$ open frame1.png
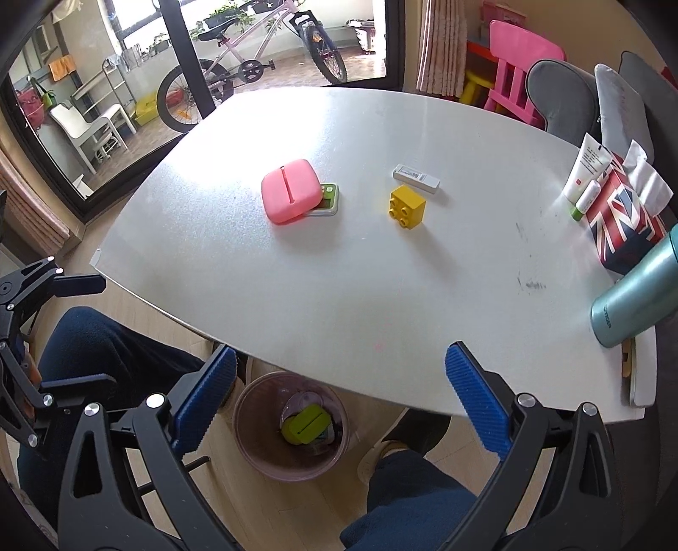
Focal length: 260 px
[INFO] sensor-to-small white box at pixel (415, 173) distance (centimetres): 29.0
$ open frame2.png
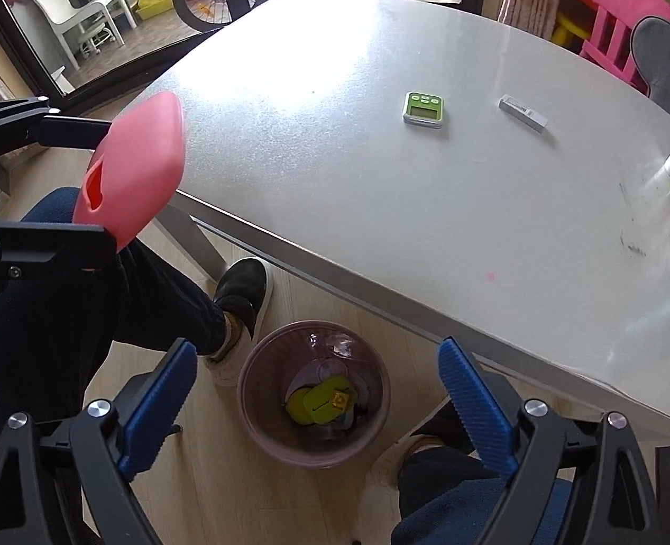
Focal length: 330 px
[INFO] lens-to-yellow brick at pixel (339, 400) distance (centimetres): 56.2
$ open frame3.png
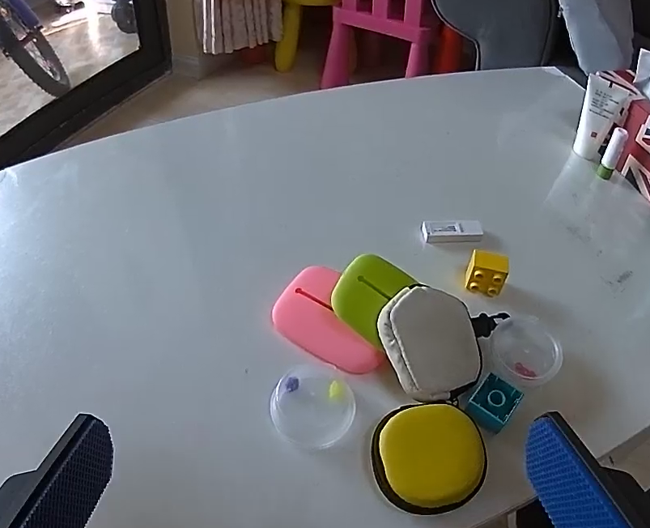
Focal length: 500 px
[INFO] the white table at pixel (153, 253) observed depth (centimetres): 44.3
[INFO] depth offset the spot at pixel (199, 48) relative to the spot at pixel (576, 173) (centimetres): 94.1
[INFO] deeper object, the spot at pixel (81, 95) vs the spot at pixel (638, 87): spot at pixel (81, 95)
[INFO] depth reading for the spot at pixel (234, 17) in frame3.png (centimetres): 133.8
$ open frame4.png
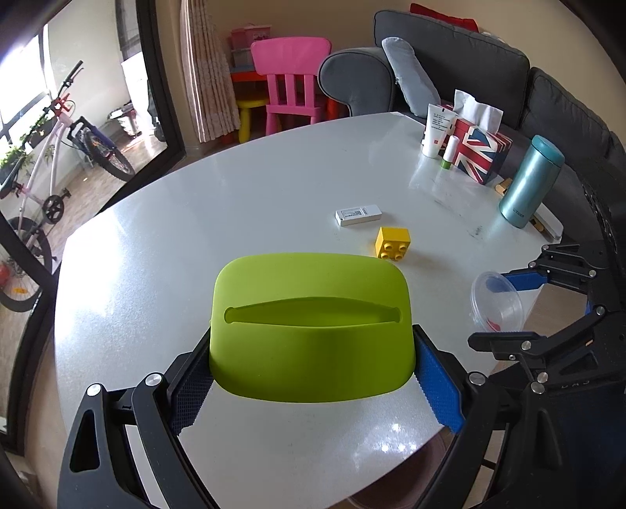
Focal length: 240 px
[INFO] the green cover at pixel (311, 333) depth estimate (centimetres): 8.8
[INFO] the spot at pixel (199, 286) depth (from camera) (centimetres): 24.1
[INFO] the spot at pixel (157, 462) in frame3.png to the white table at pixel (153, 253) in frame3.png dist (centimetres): 20.0
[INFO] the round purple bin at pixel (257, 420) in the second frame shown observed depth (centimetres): 44.3
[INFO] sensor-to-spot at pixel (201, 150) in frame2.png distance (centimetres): 29.0
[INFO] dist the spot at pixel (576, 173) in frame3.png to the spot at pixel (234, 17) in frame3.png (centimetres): 116.4
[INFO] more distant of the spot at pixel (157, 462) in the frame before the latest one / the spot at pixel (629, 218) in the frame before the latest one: spot at pixel (629, 218) in the frame before the latest one
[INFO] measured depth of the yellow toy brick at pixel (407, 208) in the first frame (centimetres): 24.0
